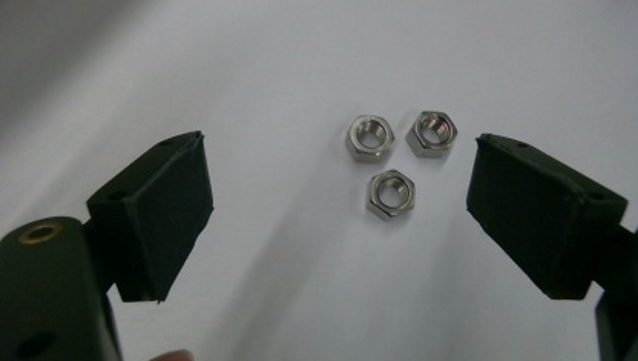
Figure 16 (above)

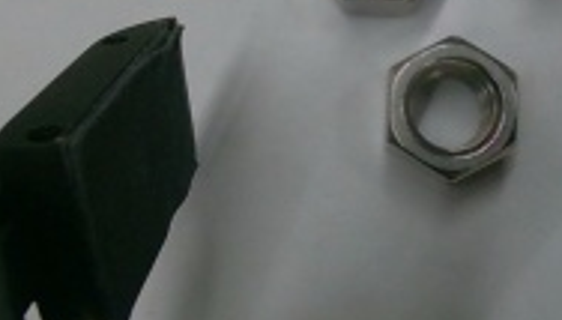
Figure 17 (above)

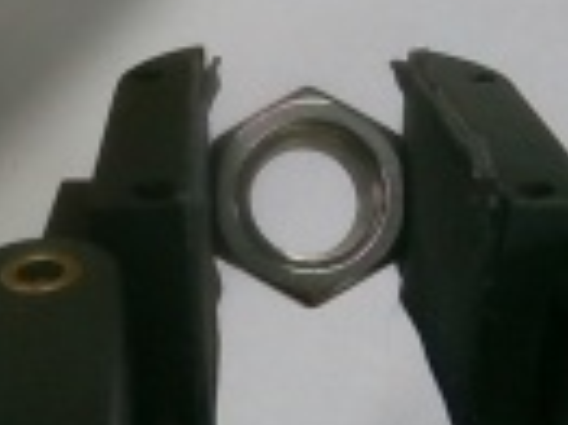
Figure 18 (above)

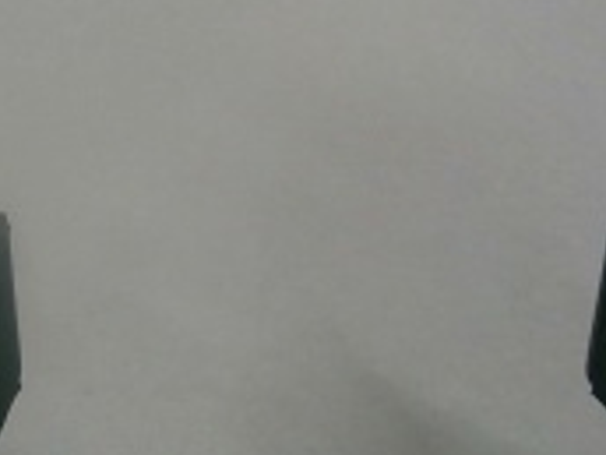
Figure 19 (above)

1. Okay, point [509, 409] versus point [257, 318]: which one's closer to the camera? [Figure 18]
point [509, 409]
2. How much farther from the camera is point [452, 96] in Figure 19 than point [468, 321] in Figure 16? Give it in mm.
30 millimeters
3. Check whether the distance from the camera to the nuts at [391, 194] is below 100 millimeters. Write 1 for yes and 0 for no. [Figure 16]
0
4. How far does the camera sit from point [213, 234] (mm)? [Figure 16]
155 millimeters
